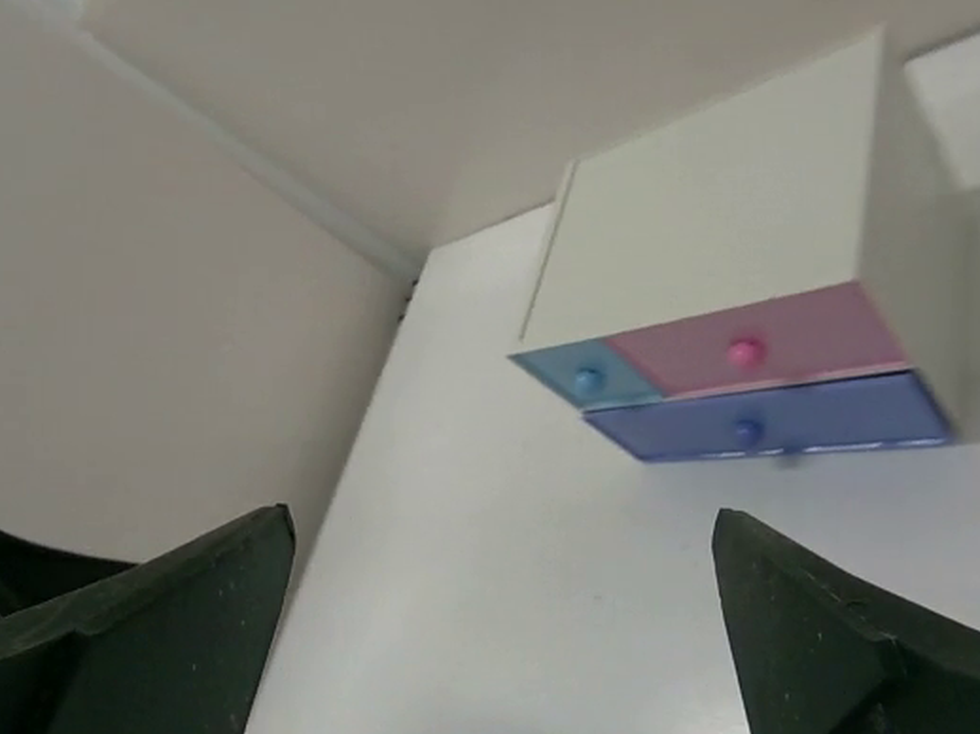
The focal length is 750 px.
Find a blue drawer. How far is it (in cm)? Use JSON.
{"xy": [871, 413], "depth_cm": 42.2}
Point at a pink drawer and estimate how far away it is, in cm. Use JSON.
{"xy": [823, 333], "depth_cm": 37.1}
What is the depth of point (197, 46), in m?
0.769
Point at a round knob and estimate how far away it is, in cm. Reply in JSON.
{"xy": [748, 352], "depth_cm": 39.6}
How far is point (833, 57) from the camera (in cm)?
40.3
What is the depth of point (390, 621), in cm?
69.9
